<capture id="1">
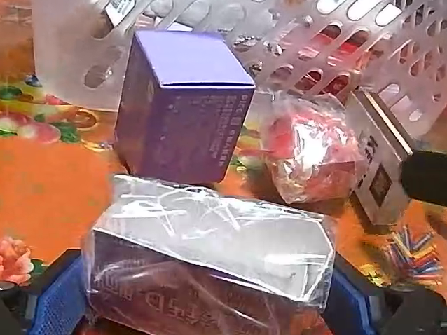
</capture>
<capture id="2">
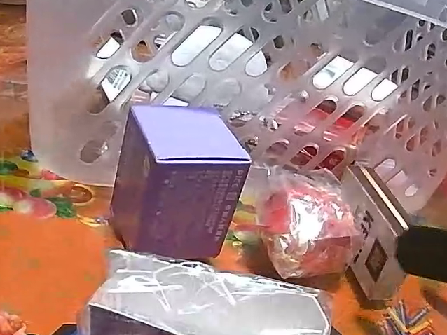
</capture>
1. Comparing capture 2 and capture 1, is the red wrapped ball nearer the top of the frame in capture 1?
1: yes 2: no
1
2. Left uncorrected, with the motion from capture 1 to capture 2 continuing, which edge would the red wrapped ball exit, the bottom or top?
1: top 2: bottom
2
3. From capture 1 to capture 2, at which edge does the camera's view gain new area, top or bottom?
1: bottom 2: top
2
